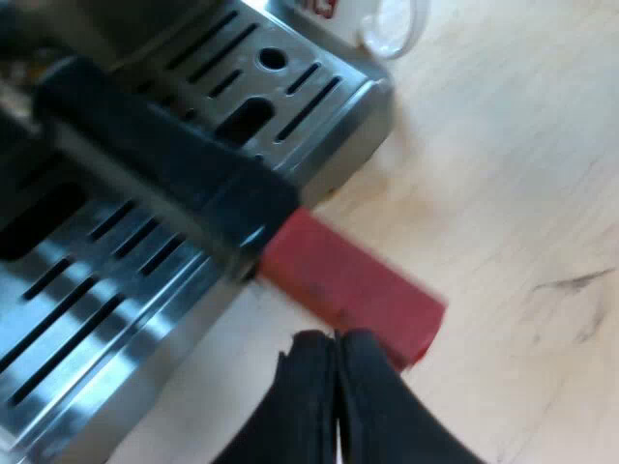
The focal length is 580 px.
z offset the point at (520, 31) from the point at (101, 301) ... 21.8 centimeters
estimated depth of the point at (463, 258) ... 37.9 centimeters
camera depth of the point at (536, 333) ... 36.1 centimeters
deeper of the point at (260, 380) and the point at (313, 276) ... the point at (260, 380)
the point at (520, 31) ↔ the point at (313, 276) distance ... 42.8 centimeters
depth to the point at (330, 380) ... 10.3 centimeters
